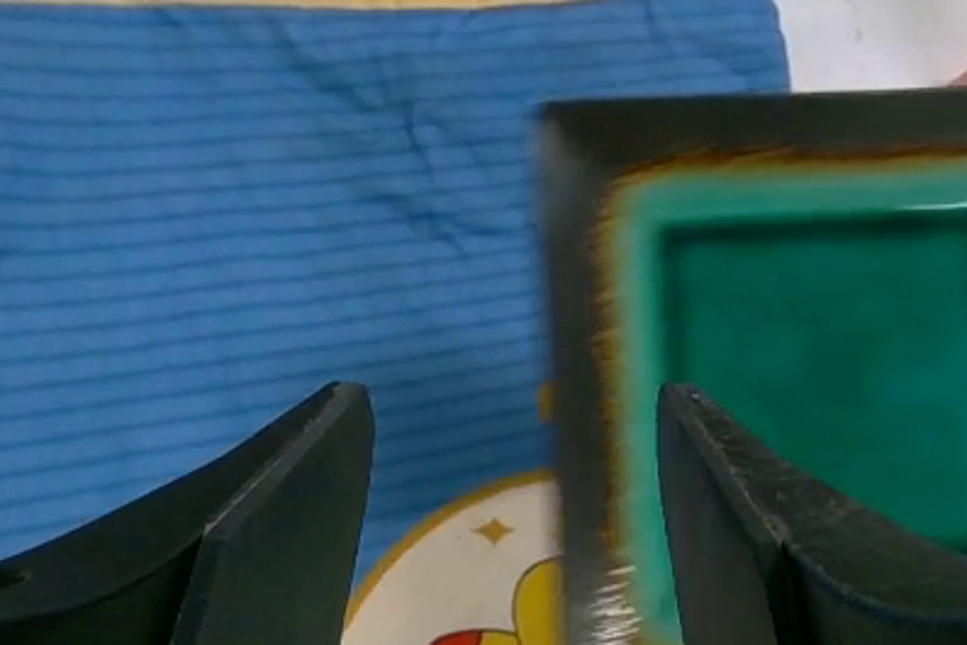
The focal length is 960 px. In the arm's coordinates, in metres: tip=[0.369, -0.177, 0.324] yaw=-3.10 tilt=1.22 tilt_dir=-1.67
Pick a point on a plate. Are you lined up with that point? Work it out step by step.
Plate: pixel (892, 276)
Spot straight below the gripper: (291, 527)
Offset right in the picture: about 0.173 m
Offset up in the picture: about 0.073 m
Picture right, in the arm's axes = (cos(yaw), sin(yaw)) = (cos(-3.10), sin(-3.10)) = (-0.999, -0.042)
Picture up, in the arm's axes = (-sin(yaw), cos(yaw)) = (0.042, -0.999)
Move = offset right * picture right + offset up * picture up = 0.173 * (-0.999, -0.042) + 0.073 * (0.042, -0.999) = (-0.170, -0.080) m
New position = tip + move = (0.369, -0.177) + (-0.170, -0.080) = (0.199, -0.257) m
Length of the move = sqrt((-0.170)^2 + (-0.080)^2) = 0.188 m
Lined up (within 0.02 m)? 0.188 >= 0.02, so no
